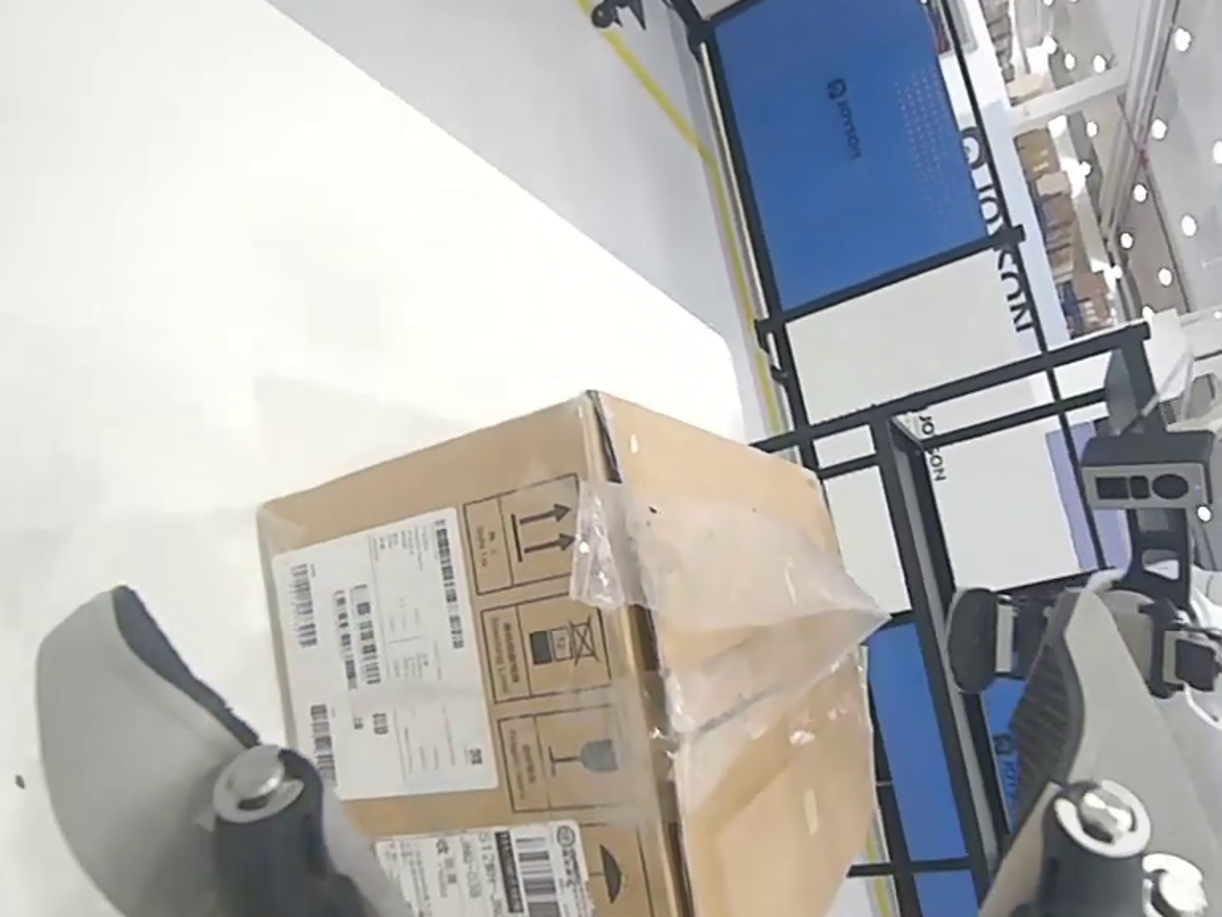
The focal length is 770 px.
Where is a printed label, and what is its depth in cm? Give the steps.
Location: (378, 609)
Opposite edges: (363, 533), (402, 794)
Apparent size = √((402 - 363)² + (794 - 533)²) = 264 px
Physical size ≈ 9.8 cm
Distance from the camera = focal length × physical size / apparent size = 770 × 9.8 / 264 = 28.6 cm
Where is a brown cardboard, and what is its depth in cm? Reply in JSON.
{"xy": [725, 814], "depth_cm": 27.2}
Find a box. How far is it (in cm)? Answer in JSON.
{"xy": [569, 661], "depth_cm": 25.3}
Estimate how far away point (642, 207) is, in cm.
259.5
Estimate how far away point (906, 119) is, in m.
3.174
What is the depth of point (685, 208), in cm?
297.1
